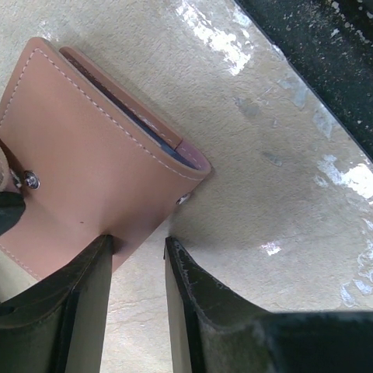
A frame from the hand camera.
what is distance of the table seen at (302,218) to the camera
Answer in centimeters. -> It's about 13.1 cm away.
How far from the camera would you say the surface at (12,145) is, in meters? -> 0.127 m from the camera.
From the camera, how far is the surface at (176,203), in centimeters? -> Around 12.5 cm.
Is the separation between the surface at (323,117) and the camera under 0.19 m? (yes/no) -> Yes
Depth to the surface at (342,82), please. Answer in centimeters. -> 12.4 cm, roughly.
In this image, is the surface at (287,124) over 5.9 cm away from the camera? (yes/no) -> Yes
